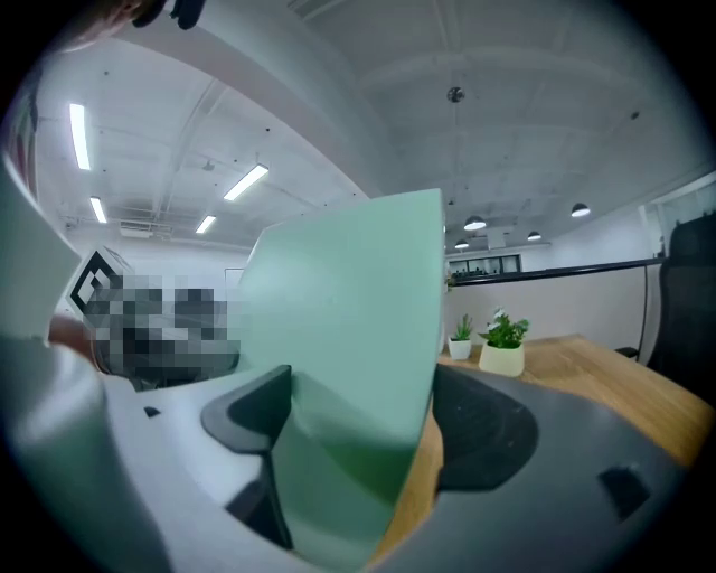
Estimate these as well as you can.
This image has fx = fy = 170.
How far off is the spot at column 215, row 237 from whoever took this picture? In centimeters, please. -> Roughly 428.1 cm.
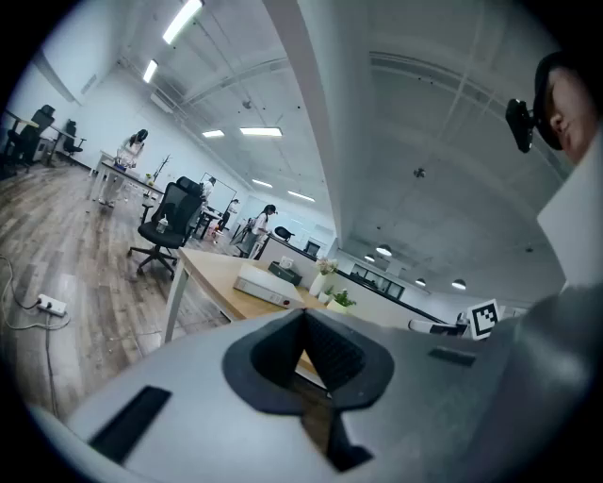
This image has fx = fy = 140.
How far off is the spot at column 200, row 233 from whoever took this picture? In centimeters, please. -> Roughly 340.7 cm.
